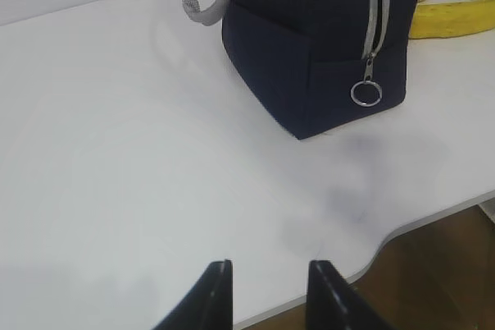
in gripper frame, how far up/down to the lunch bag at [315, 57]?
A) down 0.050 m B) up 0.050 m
B
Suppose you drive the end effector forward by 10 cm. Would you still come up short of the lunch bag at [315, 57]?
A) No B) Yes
B
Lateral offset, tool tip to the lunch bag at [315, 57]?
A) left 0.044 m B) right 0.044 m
B
